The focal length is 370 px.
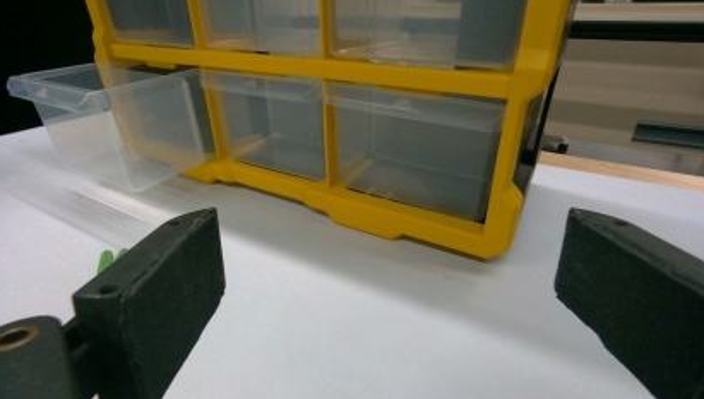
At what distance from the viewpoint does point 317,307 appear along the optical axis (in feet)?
0.694

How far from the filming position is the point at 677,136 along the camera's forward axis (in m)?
1.100

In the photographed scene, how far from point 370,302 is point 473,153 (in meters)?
0.108

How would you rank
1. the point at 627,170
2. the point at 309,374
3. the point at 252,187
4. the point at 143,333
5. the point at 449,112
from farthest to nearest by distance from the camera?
the point at 627,170
the point at 252,187
the point at 449,112
the point at 309,374
the point at 143,333

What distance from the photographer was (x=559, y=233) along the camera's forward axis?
0.270 metres

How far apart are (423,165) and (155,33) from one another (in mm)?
263

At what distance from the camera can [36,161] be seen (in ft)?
1.348

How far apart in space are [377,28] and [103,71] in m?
0.278

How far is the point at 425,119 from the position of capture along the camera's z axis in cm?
21.4

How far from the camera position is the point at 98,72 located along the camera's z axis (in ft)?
1.130

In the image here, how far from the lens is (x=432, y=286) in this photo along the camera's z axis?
0.734 feet

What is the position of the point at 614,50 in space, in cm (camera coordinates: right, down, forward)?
(77.6, -44.1, 108.7)

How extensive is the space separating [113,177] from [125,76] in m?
0.106

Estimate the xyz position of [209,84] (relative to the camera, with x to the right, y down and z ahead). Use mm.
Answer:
(-115, -93, 300)

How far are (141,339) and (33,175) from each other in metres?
0.431

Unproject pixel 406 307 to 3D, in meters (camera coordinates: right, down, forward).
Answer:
(0.031, 0.061, 0.209)

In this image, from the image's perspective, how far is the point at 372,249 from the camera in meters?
0.259

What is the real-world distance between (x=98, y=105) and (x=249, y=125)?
0.107 metres

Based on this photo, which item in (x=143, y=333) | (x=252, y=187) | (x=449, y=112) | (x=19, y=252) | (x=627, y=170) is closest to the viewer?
(x=143, y=333)

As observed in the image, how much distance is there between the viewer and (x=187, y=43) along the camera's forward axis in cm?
30.7

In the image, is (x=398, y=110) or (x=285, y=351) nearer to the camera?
(x=285, y=351)

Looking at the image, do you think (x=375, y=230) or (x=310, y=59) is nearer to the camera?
(x=310, y=59)

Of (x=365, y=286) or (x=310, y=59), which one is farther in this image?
(x=310, y=59)
